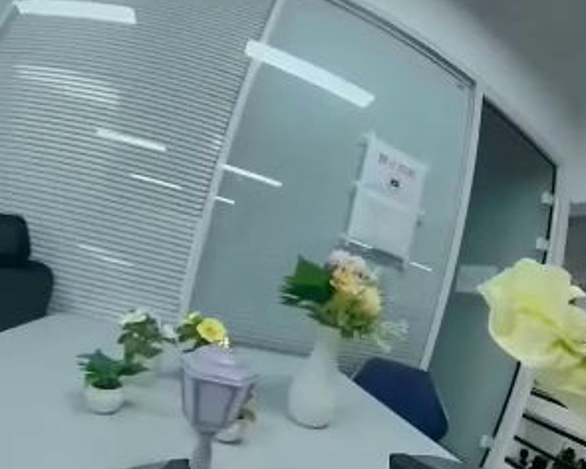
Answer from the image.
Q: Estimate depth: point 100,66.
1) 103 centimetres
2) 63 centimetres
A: 1
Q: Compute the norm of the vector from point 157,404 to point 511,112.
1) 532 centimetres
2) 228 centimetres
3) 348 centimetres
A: 2
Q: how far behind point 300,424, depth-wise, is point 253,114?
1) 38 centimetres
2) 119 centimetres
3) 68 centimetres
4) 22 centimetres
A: 3
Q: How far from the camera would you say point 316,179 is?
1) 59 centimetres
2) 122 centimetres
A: 2
